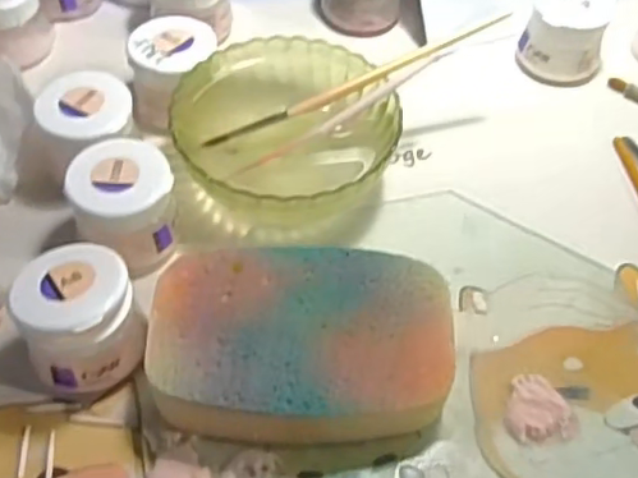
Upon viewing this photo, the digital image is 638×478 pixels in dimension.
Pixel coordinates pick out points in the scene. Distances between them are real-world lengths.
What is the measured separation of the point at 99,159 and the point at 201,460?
0.156m

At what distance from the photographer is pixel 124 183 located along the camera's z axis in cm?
37.6

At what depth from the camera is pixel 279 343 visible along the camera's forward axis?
0.337 metres

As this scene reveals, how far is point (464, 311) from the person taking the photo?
0.392 metres

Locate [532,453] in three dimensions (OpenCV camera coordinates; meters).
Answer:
(0.098, 0.098, 0.345)

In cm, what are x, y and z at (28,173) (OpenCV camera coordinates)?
(-15.9, -3.6, 42.1)

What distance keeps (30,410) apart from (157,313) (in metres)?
0.078

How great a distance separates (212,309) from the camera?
34.7 cm

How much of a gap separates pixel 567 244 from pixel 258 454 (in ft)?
0.679

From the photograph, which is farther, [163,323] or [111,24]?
[111,24]

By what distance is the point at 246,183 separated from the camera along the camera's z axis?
1.391ft

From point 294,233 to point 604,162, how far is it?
199 millimetres

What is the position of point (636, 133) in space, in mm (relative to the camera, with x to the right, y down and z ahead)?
(203, -67, 479)

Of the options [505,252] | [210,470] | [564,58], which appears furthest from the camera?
[564,58]

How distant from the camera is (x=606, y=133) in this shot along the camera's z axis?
477mm

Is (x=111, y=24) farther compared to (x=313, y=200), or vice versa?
(x=111, y=24)

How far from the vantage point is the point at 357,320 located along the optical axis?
346 millimetres

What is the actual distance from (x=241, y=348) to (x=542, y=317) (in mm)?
160

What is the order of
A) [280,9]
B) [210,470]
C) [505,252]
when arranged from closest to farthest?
1. [210,470]
2. [505,252]
3. [280,9]

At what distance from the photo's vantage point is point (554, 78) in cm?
50.0

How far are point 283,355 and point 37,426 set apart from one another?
11.8cm

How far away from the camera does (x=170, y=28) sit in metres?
0.449

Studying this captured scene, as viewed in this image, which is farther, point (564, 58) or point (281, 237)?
point (564, 58)
